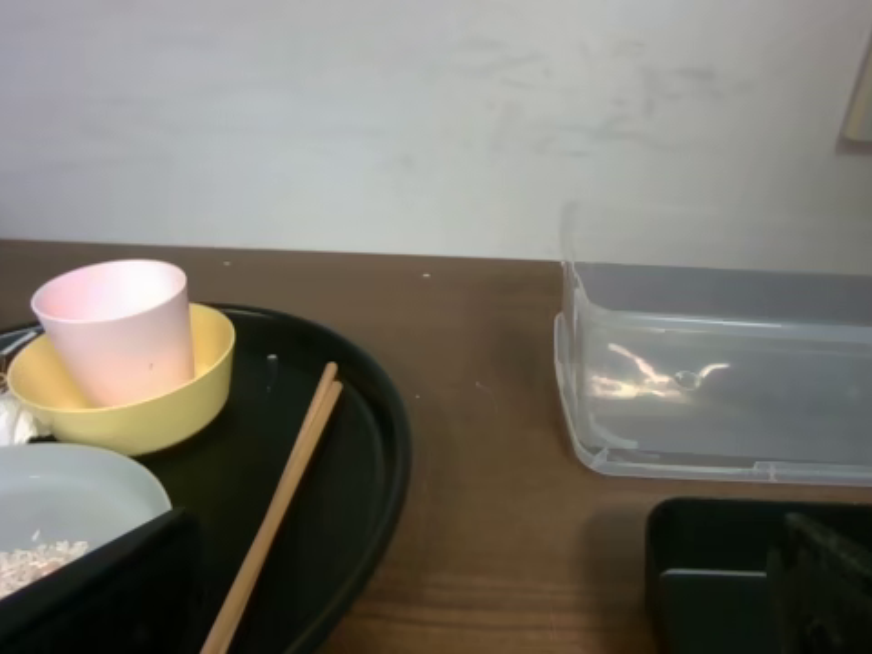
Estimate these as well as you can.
How long is a straight line from the fingertips to the shallow black tray at (218, 473) (inches)? Just the number. -> 11.3
How long is a straight line from the fingertips to the chopstick (inches)? Just the number. -> 8.8
How long is a straight line from the fingertips to the pink cup (inches)? Just the number. -> 13.6
